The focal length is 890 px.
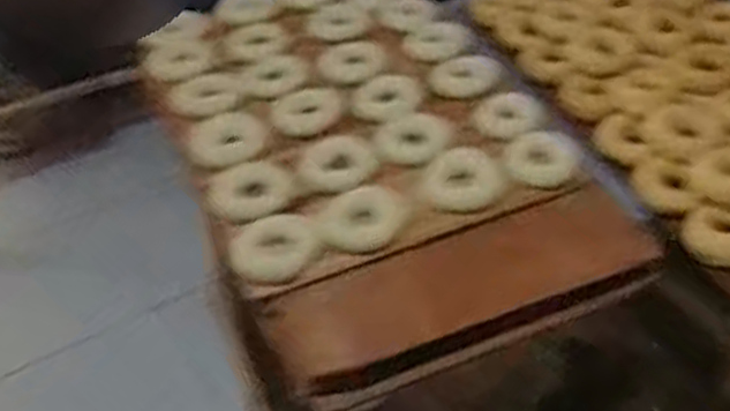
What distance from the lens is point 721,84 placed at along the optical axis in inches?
45.71

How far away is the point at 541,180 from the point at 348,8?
17.90 inches

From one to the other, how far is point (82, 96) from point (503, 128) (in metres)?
1.420

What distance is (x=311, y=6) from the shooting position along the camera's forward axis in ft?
4.423

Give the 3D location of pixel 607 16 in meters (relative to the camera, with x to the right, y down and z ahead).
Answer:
(0.364, -0.284, 1.306)

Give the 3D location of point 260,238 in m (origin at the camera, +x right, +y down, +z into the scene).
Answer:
(-0.112, 0.035, 0.982)

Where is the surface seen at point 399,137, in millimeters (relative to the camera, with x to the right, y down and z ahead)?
(44, -84, 1105)

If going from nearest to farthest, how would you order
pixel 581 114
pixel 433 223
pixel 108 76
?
pixel 433 223 < pixel 581 114 < pixel 108 76

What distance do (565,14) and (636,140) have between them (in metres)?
0.320

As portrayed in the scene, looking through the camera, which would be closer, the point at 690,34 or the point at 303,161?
the point at 303,161

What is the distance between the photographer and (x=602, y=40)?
1.245 metres

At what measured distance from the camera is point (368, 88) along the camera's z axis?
1.180m

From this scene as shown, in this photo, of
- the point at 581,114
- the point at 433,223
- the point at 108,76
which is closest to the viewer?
the point at 433,223

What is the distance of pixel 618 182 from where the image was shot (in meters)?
1.059

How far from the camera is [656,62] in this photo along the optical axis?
119.3 centimetres

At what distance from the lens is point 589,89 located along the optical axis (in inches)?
45.16

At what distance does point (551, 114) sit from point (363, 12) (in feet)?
1.053

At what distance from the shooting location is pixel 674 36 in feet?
3.991

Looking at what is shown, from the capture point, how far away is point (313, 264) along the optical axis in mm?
955

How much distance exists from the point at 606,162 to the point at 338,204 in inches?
13.48

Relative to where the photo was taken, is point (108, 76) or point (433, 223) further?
point (108, 76)

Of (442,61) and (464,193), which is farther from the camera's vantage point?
(442,61)

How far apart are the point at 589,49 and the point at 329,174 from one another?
0.432 meters
